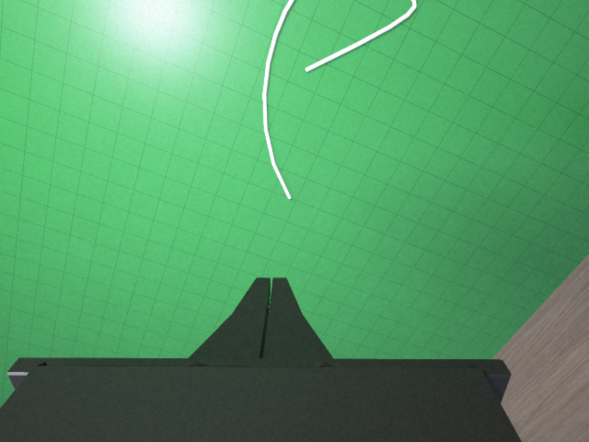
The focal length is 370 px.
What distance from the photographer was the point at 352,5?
31.5 cm

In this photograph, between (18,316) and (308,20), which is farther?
(18,316)

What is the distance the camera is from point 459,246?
427mm

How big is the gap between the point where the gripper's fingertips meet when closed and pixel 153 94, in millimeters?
269

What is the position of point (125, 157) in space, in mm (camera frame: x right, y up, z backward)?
(-169, 64, -373)

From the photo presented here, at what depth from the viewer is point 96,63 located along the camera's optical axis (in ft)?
1.094

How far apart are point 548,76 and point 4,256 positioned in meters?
0.598

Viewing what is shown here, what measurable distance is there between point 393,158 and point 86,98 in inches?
11.84

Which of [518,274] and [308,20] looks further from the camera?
[518,274]

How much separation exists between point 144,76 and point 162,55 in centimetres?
2.6

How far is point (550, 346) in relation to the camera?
181.8 centimetres

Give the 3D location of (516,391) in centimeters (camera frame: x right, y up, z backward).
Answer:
(117.5, -90.2, -196.8)

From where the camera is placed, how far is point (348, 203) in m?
0.400

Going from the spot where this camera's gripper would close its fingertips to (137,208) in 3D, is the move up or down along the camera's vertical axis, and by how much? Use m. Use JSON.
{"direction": "up", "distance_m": 0.039}

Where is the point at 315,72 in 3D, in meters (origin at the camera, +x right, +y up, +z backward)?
(0.019, 0.135, -0.339)

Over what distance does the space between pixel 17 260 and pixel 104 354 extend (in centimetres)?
16.4

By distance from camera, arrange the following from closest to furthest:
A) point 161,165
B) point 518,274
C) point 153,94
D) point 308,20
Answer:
point 308,20
point 153,94
point 161,165
point 518,274

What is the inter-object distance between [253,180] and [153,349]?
0.280 meters

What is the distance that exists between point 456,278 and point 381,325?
110mm

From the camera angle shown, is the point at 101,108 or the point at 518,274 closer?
the point at 101,108

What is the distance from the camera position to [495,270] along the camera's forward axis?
0.443 metres

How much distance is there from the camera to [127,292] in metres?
0.452

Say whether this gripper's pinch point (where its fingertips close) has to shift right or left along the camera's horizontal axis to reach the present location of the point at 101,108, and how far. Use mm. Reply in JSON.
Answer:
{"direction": "left", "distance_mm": 173}

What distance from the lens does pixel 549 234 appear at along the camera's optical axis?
16.58 inches

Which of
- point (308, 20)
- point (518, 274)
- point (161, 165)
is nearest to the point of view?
point (308, 20)

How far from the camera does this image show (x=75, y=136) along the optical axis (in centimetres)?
36.3

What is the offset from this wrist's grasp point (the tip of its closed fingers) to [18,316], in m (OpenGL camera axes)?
(-0.336, -0.094, -0.313)
